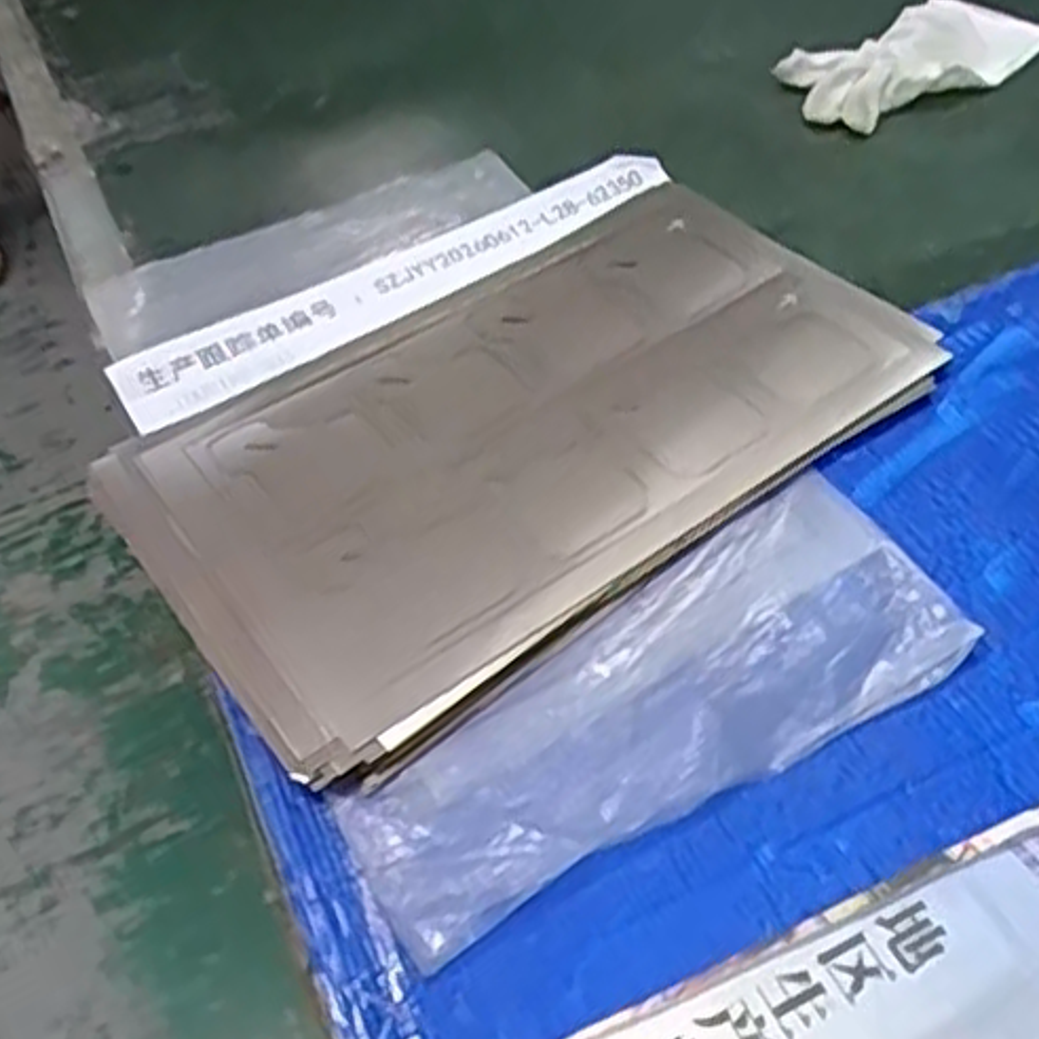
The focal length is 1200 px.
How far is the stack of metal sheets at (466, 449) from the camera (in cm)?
49.9
